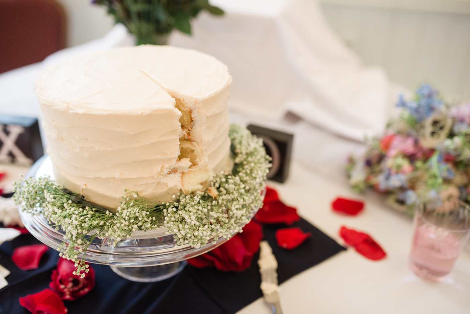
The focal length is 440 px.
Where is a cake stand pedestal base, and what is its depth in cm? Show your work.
Location: (149, 271)
Edge pixels: (112, 270), (183, 268)
Apparent size = √((183 - 112)² + (270 - 268)²) = 71 px
Physical size ≈ 9.4 cm
Distance = focal length × physical size / apparent size = 440 × 9.4 / 71 = 58.3 cm
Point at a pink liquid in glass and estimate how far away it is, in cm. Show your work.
Location: (433, 252)
Edge pixels: (430, 280), (435, 226)
Apparent size = √((435 - 430)² + (280 - 226)²) = 54 px
Physical size ≈ 7.3 cm
Distance = focal length × physical size / apparent size = 440 × 7.3 / 54 = 59.5 cm
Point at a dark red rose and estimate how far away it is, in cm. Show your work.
Location: (232, 251)
Edge pixels: (198, 267), (263, 235)
Apparent size = √((263 - 198)² + (267 - 235)²) = 72 px
Physical size ≈ 9.8 cm
Distance = focal length × physical size / apparent size = 440 × 9.8 / 72 = 59.9 cm
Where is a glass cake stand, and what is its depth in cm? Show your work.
Location: (129, 253)
Edge pixels: (19, 210), (183, 267)
Apparent size = √((183 - 19)² + (267 - 210)²) = 174 px
Physical size ≈ 19.4 cm
Distance = focal length × physical size / apparent size = 440 × 19.4 / 174 = 49.1 cm
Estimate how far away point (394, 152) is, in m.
0.72
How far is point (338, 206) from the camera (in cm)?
73.7
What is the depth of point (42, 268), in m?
0.59
